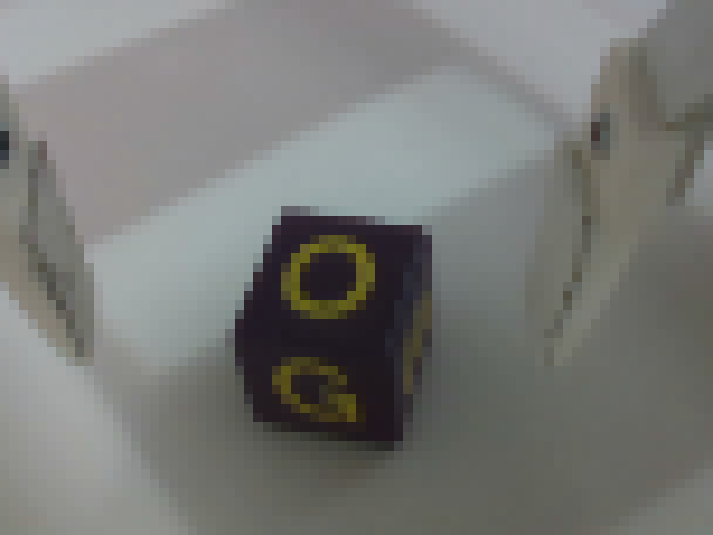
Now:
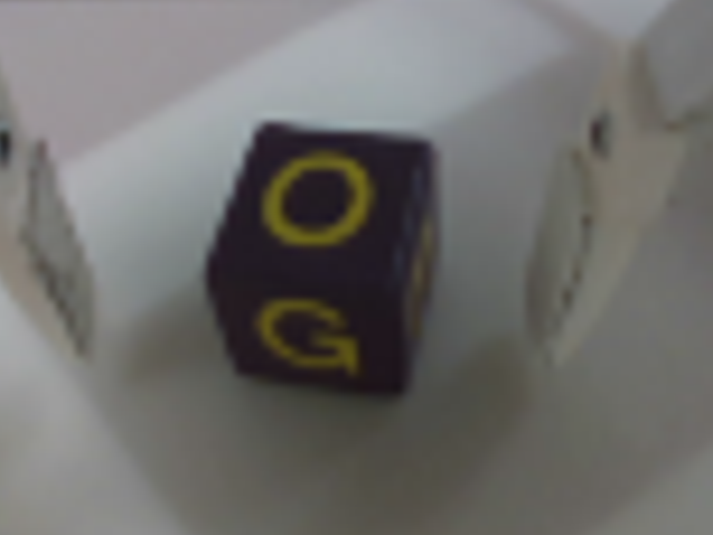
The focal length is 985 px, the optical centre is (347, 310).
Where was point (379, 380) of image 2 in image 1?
[378, 432]
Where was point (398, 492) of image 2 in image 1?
[391, 530]
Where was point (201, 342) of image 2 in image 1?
[225, 396]
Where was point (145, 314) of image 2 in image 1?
[177, 370]
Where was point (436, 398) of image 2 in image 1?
[427, 450]
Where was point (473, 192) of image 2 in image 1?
[467, 271]
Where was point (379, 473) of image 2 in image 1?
[376, 513]
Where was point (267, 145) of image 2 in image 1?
[288, 229]
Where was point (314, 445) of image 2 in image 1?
[320, 487]
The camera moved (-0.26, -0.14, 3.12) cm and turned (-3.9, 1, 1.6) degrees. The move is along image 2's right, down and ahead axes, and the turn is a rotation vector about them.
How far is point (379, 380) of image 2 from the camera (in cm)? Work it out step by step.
Match in image 1: (378, 432)
Lens distortion: small
With the camera's turn undone = (378, 432) rotated by (3.9, -1, -1.6) degrees = (363, 364)
Disparity in x = 363 - 379 = -16 px
Pixels from centre = 363 - 347 = 16 px
Depth = (focal length × move right - pixels from centre × move ahead) / disparity = (985 × (-0.26) - 16 × 3.12) / (-16) = (-256.1 - 49.92) / (-16) = -306.02 / (-16) = 19.1 cm
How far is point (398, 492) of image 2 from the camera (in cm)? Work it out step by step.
Match in image 1: (391, 530)
Lens distortion: small
With the camera's turn undone = (391, 530) rotated by (3.9, -1, -1.6) degrees = (378, 459)
Disparity in y = 459 - 492 = -33 px
Pixels from centre = 459 - 310 = 149 px
Depth = (focal length × move down - pixels from centre × move ahead) / disparity = (985 × (-0.14) - 149 × 3.12) / (-33) = (-137.9 - 464.88) / (-33) = -602.78 / (-33) = 18.3 cm
